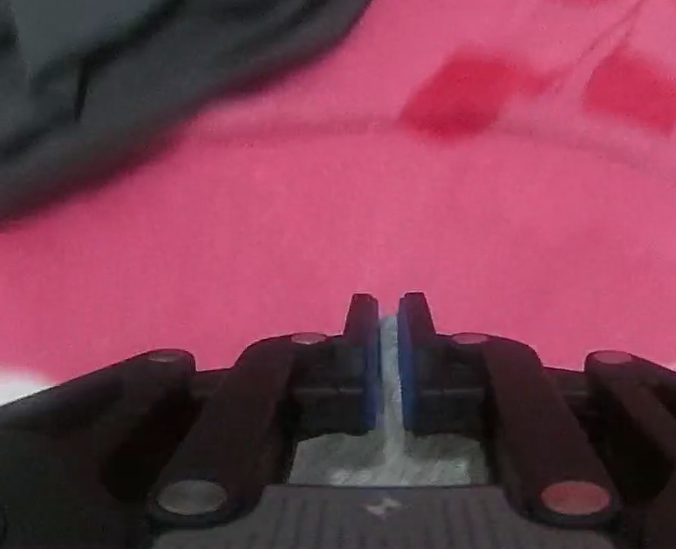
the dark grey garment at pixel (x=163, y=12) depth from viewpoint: 29 cm
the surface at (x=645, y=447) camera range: 7 cm
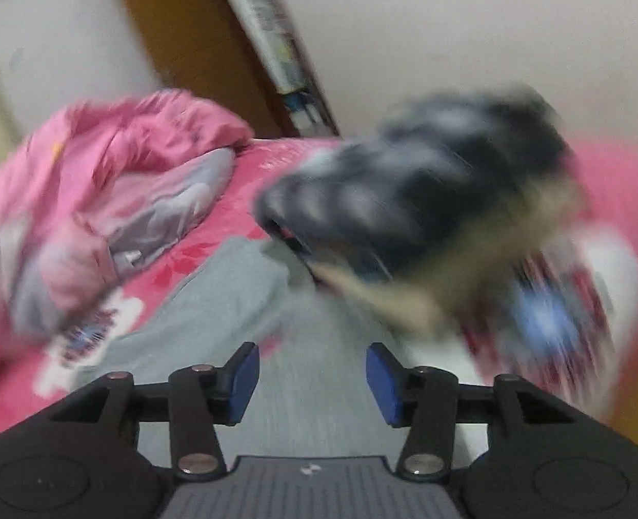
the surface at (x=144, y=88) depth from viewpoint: 204 cm
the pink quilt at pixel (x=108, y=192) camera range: 74 cm
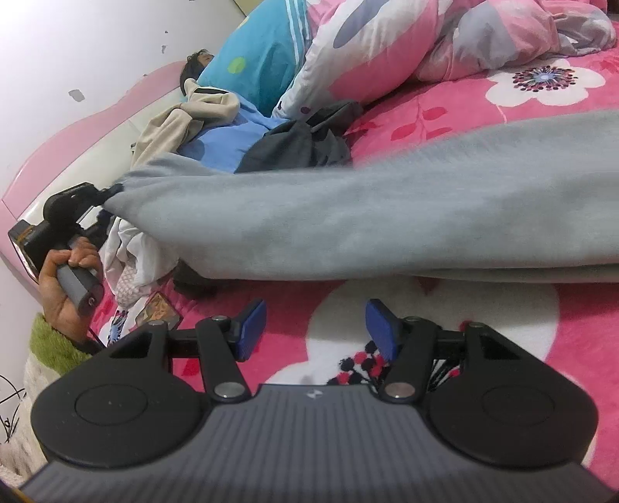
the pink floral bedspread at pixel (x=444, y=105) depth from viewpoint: 42 cm
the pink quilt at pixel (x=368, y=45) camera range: 42 cm
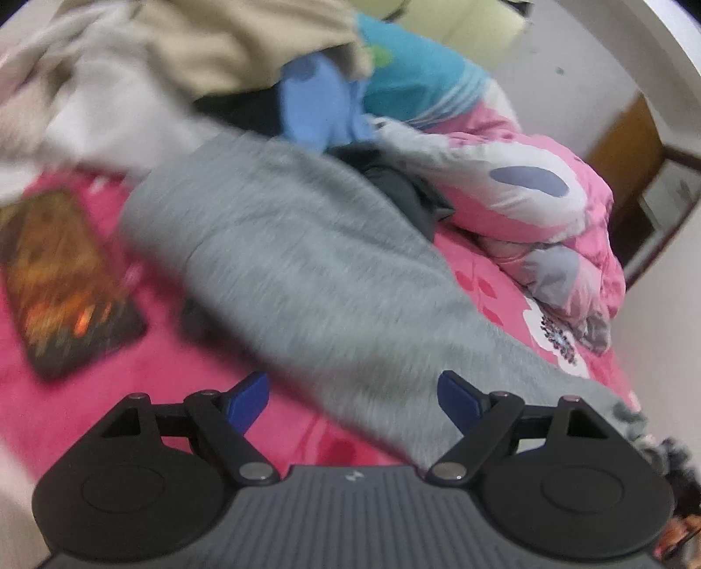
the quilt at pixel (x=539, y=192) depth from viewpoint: 53 cm
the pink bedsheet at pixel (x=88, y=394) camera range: 11 cm
